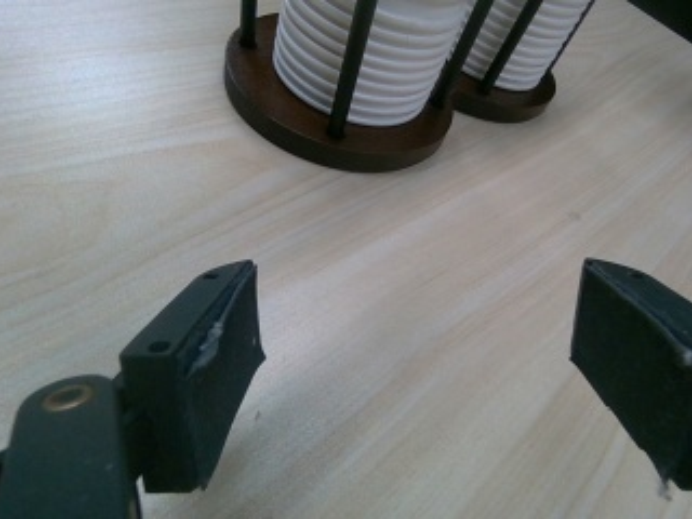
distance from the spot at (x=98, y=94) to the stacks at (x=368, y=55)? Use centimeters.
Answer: 10.3
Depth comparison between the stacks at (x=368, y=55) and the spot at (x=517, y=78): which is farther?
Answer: spot at (x=517, y=78)
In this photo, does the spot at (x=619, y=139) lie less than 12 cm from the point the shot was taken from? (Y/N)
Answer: N
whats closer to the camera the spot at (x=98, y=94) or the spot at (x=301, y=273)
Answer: spot at (x=301, y=273)
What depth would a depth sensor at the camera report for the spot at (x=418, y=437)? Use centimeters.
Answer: 13.2
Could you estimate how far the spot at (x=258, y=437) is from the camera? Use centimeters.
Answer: 12.1
